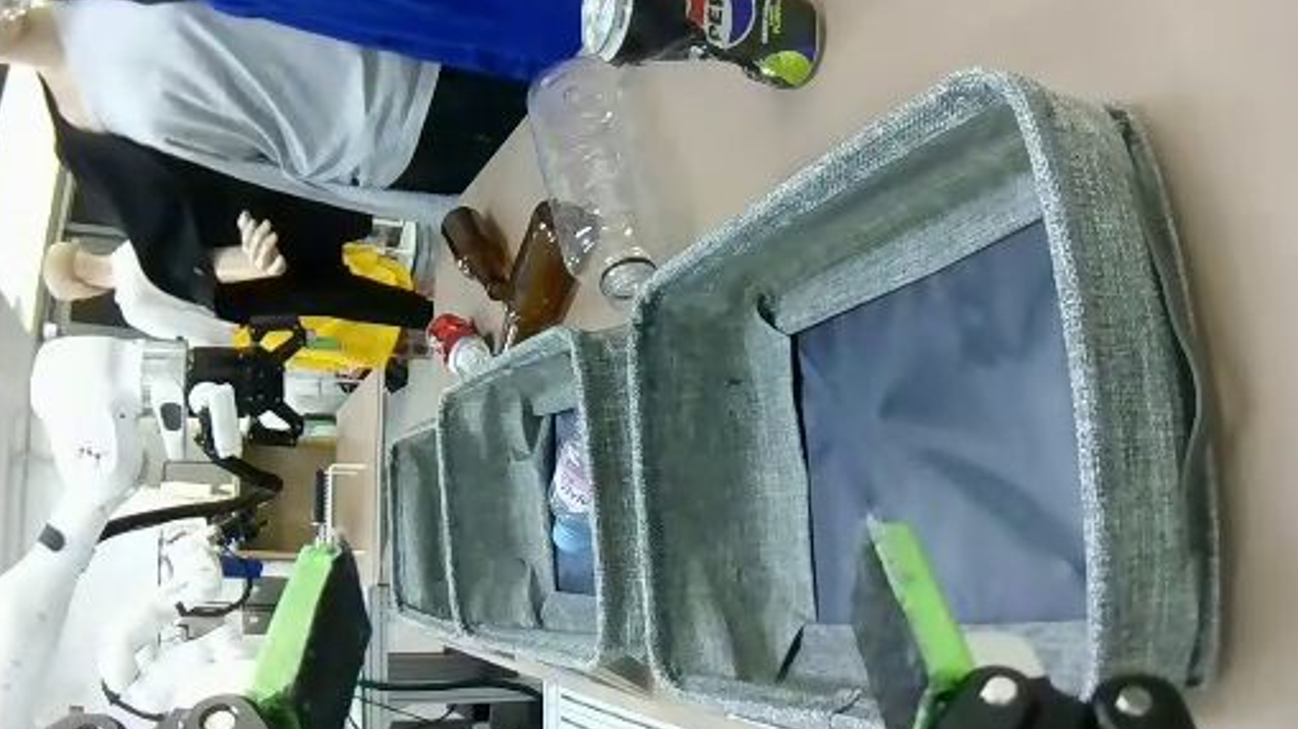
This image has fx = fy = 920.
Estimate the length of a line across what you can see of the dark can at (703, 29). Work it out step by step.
Real size ≈ 13.9 cm
Edges: (582, 5), (819, 53)
Size in pixels = √((819 - 582)² + (53 - 5)²) = 242 px
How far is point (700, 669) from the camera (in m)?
0.457
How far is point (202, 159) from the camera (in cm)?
119.8
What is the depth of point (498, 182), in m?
1.104
